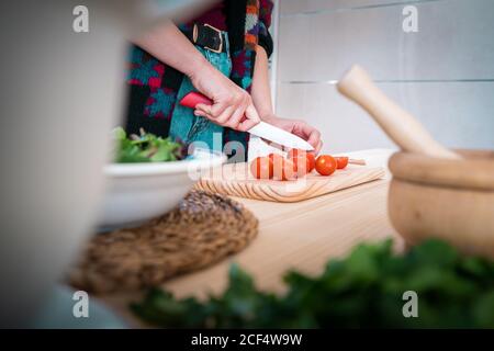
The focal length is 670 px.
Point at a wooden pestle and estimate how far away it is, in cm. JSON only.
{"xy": [391, 115], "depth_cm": 77.2}
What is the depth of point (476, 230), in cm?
70.4
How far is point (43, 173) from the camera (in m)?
0.552
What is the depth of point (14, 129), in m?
0.546
